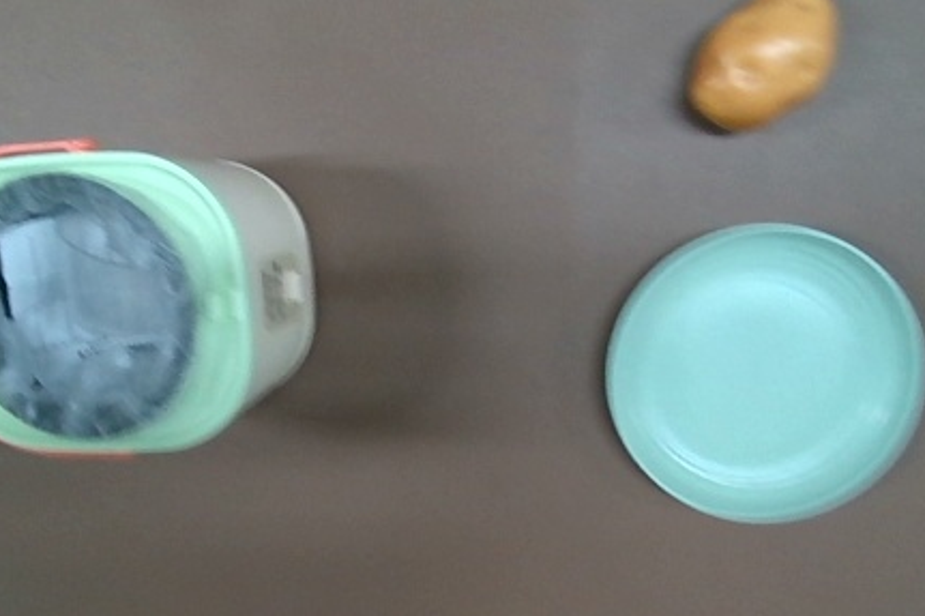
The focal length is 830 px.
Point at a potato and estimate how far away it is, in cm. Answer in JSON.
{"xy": [767, 59], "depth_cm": 46.9}
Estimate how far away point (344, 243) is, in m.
0.577
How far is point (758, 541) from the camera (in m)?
0.586
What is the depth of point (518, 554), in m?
0.612
